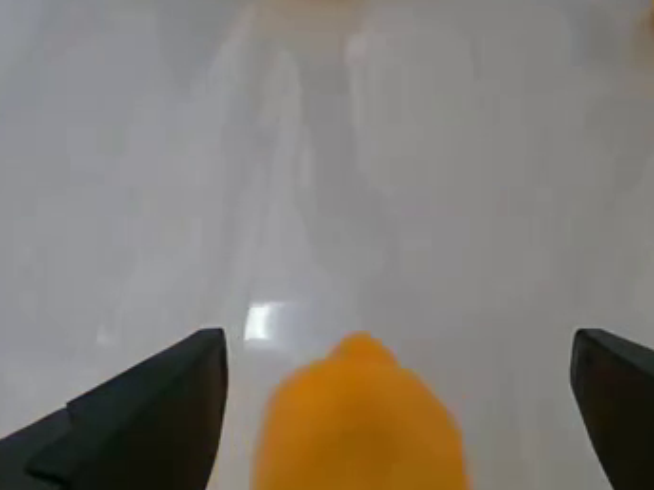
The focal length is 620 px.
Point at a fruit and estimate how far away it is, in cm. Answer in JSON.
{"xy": [364, 470], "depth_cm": 11.6}
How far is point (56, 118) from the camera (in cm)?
25.0
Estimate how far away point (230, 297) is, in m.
0.199
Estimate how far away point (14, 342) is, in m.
0.186
